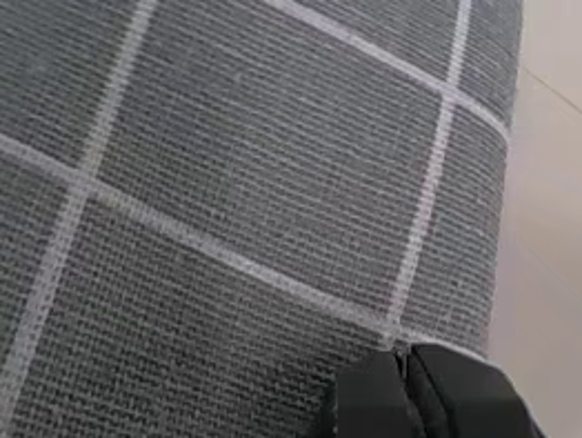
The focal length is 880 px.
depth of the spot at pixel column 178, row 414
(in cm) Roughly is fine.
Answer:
approx. 9 cm
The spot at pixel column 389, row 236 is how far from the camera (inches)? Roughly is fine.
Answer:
approx. 4 in
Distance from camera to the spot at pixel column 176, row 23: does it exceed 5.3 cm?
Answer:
yes
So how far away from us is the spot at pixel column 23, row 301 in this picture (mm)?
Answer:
approx. 85 mm
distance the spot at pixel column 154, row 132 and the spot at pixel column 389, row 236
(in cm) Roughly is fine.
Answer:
approx. 3 cm
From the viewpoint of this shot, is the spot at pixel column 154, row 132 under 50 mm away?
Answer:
no
